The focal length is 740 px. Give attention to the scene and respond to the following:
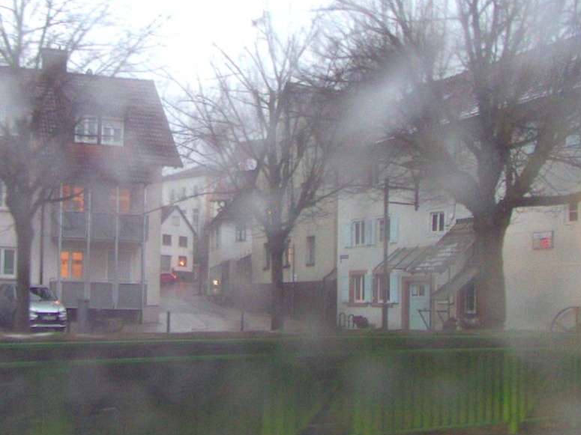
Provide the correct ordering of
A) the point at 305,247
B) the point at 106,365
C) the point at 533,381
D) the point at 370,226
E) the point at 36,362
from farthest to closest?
the point at 305,247 > the point at 370,226 > the point at 533,381 > the point at 106,365 > the point at 36,362

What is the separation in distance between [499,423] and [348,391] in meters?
2.02

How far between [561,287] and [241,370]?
20.0 meters

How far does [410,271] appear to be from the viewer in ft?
96.1

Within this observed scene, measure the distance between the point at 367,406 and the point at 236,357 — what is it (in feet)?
4.93

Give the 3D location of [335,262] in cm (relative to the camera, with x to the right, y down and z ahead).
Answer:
(183, 190, 3324)

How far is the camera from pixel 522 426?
314 inches

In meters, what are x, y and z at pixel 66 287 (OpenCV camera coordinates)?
(-8.87, 2.65, 28.28)

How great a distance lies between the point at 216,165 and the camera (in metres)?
16.3

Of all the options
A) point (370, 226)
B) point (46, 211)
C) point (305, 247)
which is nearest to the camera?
point (46, 211)

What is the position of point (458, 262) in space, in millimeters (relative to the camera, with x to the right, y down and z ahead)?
(5644, 1546, 27372)

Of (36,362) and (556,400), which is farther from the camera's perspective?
(556,400)

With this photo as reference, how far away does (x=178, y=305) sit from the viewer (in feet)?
19.2

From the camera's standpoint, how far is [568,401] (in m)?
8.54

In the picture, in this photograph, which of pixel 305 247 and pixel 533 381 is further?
pixel 305 247

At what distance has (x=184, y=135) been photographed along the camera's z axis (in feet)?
61.5

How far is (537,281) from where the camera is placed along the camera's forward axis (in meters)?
24.8

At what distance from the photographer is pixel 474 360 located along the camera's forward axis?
304 inches

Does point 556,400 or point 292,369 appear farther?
point 556,400

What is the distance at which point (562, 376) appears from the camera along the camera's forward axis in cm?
856

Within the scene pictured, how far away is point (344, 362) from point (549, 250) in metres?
19.3

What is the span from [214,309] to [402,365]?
203 centimetres

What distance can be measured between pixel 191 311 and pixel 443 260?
20.6 metres
